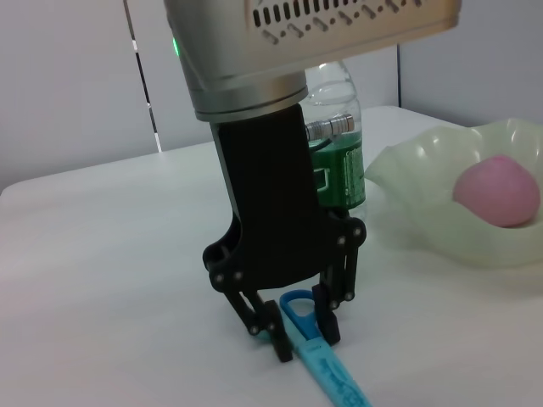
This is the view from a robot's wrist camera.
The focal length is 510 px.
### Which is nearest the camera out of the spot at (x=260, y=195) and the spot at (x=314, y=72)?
spot at (x=260, y=195)

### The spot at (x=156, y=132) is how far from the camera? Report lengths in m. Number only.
0.775

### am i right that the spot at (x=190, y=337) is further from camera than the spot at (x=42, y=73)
no

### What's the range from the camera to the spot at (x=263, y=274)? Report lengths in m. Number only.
0.265

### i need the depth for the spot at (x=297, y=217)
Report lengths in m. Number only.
0.256

